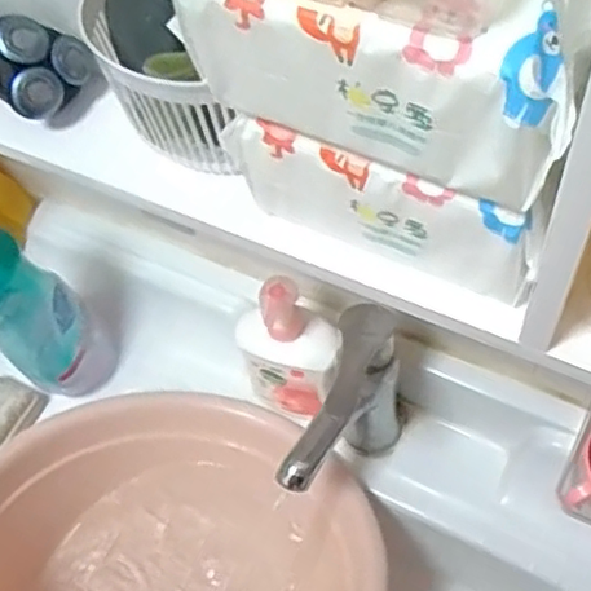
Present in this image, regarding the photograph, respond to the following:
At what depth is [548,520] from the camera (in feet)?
2.30

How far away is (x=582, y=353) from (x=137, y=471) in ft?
1.75

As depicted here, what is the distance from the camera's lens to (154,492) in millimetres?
815

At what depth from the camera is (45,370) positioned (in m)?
0.75

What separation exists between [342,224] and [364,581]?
14.10 inches

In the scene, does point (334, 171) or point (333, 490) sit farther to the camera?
point (333, 490)

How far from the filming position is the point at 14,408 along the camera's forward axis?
0.78 metres

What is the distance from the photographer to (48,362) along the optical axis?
74.5cm

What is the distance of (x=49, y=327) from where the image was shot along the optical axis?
712 mm

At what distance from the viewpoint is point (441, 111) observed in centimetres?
30.1

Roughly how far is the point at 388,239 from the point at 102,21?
20.6cm

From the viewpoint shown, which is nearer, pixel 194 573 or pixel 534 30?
pixel 534 30

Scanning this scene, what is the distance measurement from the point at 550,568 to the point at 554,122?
51.9 centimetres

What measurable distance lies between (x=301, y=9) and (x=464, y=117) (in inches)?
2.85

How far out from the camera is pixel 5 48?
1.559 ft

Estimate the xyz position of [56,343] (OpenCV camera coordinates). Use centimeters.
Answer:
(-21.2, 4.2, 72.6)

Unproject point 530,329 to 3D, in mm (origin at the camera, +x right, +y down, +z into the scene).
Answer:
(116, 17, 389)

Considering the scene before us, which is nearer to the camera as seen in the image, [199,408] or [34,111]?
[34,111]

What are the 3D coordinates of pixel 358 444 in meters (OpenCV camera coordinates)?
(0.059, 0.139, 0.748)

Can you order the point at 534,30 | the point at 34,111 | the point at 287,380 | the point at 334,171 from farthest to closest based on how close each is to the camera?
the point at 287,380, the point at 34,111, the point at 334,171, the point at 534,30

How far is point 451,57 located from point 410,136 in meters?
0.05

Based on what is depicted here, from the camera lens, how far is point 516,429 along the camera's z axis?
71.5 cm

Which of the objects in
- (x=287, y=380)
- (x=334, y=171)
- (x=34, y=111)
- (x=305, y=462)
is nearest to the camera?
(x=334, y=171)
